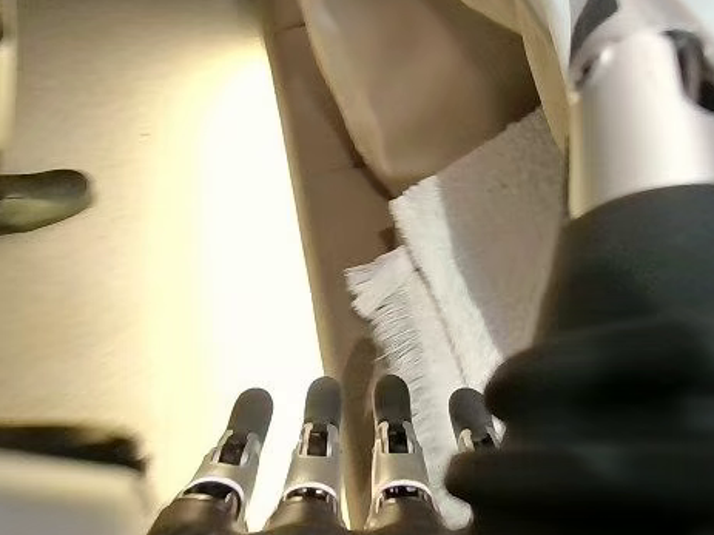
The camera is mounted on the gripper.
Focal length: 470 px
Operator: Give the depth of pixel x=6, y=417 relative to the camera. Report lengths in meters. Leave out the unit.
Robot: 0.441
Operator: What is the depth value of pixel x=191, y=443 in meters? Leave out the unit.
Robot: 0.456
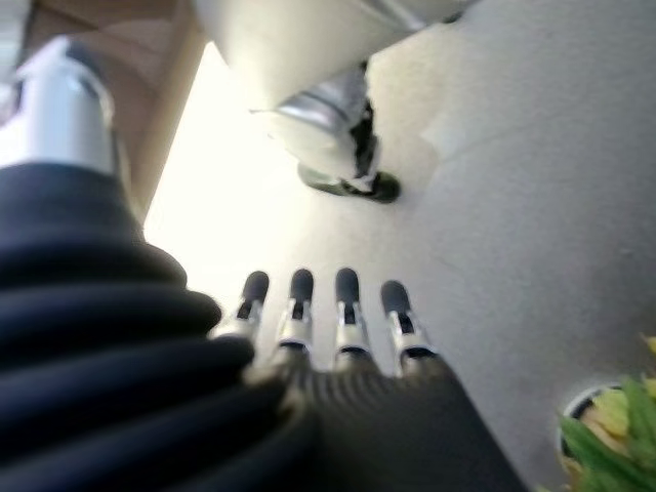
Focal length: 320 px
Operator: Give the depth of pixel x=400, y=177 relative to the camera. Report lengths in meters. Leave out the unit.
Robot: 0.566
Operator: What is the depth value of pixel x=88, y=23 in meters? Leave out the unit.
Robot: 0.371
